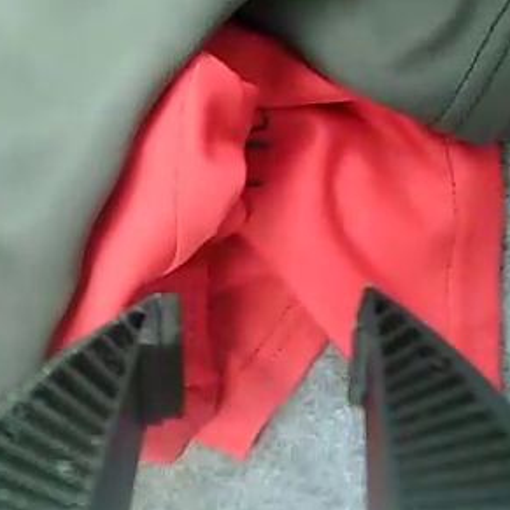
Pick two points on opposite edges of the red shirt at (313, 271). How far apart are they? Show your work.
Physical size ≈ 12.0 cm
Endpoints: (230, 454), (388, 110)
Size in pixels = sqrt((388 - 230)^2 + (454 - 110)^2) = 379 px
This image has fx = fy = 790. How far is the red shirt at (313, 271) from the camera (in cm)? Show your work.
Depth = focal length * physical size / size in pixels = 790 * 12.0 / 379 = 25.0 cm
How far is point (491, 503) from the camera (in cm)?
8.3
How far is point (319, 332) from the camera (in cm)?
25.3
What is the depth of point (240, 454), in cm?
25.4
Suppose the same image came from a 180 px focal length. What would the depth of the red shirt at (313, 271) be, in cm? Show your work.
Depth = focal length * physical size / size in pixels = 180 * 12.0 / 379 = 5.7 cm
